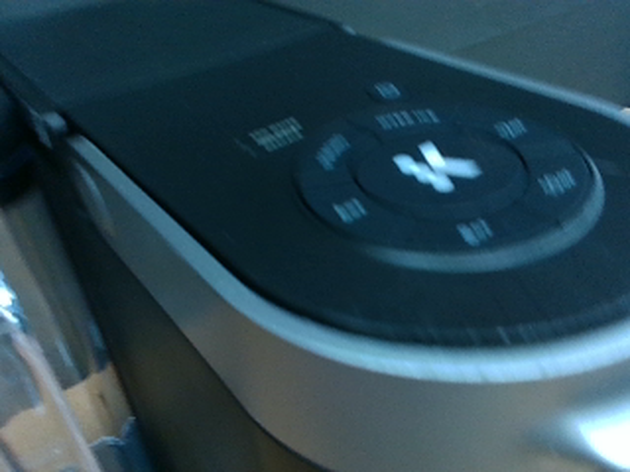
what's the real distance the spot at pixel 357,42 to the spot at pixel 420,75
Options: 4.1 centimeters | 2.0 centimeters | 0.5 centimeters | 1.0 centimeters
4.1 centimeters
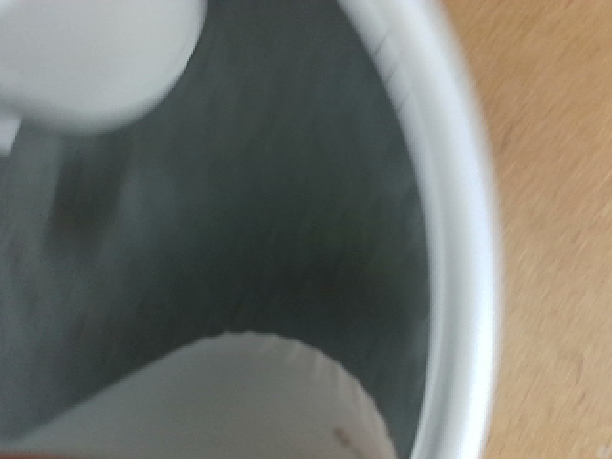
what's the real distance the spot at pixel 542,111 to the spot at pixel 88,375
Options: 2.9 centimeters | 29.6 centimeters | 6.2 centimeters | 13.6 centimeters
29.6 centimeters
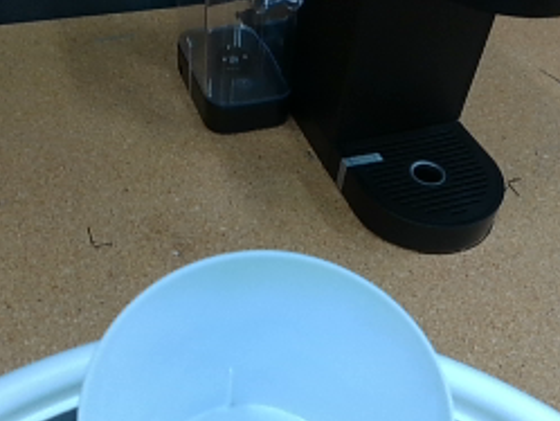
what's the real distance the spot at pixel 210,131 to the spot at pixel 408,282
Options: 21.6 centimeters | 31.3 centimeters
21.6 centimeters
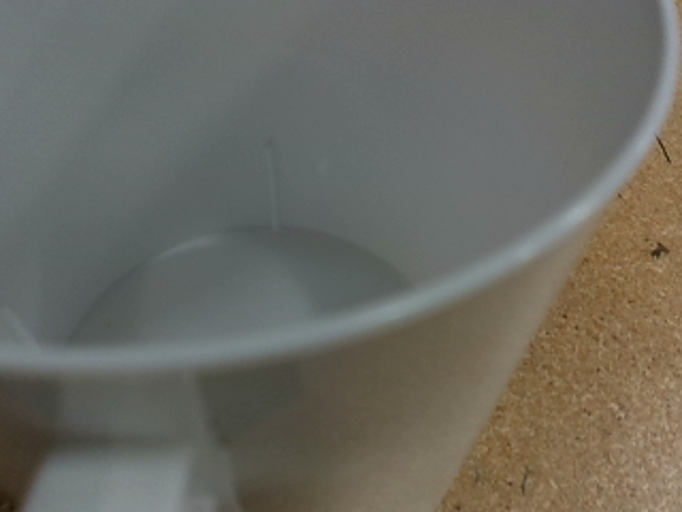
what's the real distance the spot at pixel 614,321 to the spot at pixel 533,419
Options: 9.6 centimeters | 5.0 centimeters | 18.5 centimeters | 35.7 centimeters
5.0 centimeters
